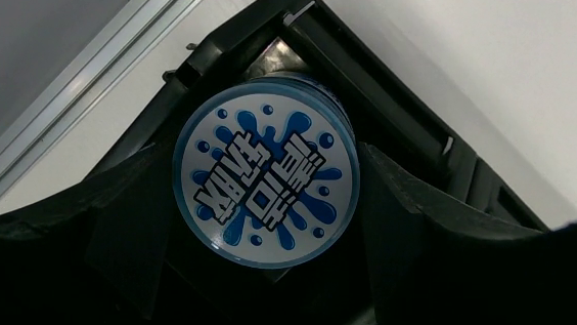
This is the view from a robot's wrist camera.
Please say distance from gripper finger tip until the black organiser tray @ column 227, row 301. Roughly is fine.
The gap from the gripper tips to the black organiser tray @ column 227, row 301 is around 13 centimeters.

